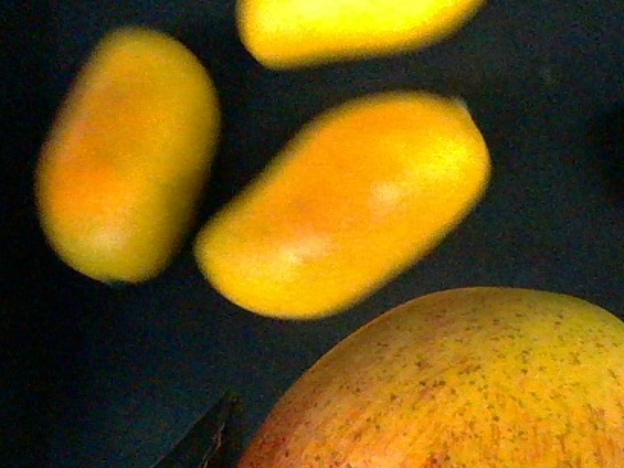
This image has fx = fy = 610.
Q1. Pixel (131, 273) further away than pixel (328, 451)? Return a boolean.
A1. true

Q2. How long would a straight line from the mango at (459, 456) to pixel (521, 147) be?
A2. Close to 203 millimetres.

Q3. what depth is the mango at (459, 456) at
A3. It's about 60 millimetres away.

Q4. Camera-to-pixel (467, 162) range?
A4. I'd estimate 208 millimetres.

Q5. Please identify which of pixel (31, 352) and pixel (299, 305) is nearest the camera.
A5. Pretty sure it's pixel (299, 305).

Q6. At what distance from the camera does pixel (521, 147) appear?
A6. 242 millimetres, roughly.

